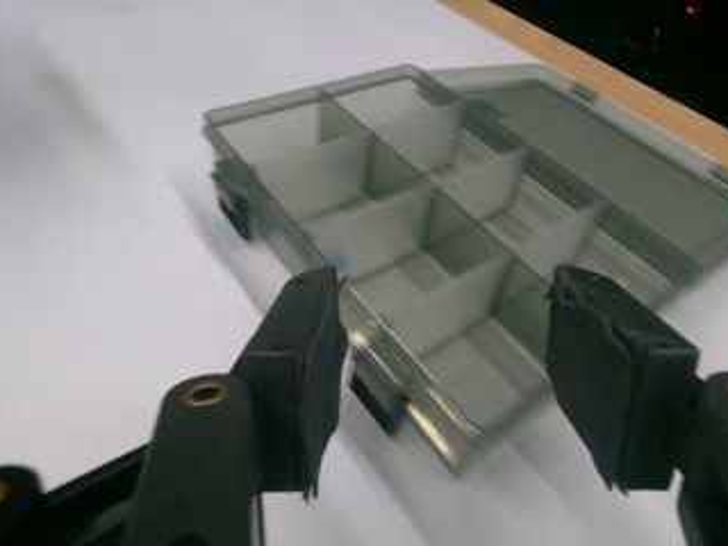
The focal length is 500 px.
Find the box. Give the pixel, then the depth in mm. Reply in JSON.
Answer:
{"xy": [433, 249], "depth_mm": 241}

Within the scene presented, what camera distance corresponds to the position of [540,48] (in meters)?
0.469

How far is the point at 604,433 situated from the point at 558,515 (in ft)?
0.367

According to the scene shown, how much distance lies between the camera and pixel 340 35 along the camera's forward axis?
409 mm

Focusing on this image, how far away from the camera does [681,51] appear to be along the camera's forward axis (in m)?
1.615

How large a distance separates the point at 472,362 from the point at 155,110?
24.9 cm

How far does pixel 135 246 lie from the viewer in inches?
9.39

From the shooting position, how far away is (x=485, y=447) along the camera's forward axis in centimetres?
14.4

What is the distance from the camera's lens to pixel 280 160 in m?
0.220

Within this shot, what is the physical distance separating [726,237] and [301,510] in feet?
0.892

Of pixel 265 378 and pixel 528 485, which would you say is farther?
pixel 528 485

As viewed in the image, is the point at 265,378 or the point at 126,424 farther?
the point at 126,424

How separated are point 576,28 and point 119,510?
1.588 meters

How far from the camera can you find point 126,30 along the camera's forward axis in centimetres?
38.2

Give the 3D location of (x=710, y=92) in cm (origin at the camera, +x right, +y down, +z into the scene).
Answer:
(110.4, -57.6, 148.2)

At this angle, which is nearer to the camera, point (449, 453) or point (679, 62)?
point (449, 453)

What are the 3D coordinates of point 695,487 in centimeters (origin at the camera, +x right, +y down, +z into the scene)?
(4.5, 2.9, 6.3)

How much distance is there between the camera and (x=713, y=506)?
0.195 ft
